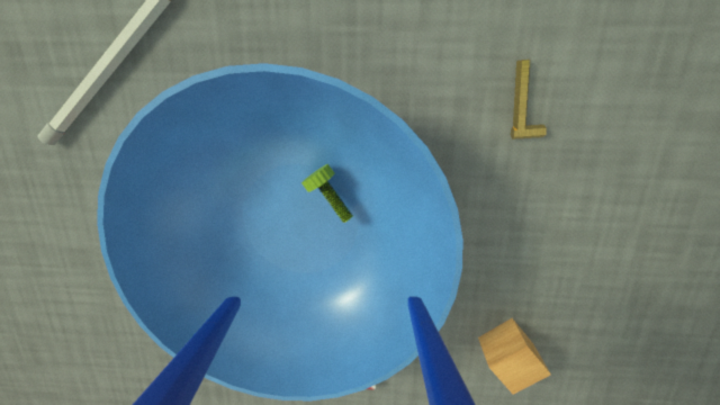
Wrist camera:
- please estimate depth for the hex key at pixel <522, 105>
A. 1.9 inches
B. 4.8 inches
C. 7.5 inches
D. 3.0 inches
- C
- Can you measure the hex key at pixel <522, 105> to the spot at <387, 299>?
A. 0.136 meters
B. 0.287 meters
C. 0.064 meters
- A
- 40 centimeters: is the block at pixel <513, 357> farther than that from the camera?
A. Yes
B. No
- B
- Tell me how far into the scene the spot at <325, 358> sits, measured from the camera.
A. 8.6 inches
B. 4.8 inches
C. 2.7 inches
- A
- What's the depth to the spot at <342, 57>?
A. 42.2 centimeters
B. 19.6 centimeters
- B
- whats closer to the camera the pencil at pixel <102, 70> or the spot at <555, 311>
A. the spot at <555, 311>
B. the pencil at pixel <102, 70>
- B
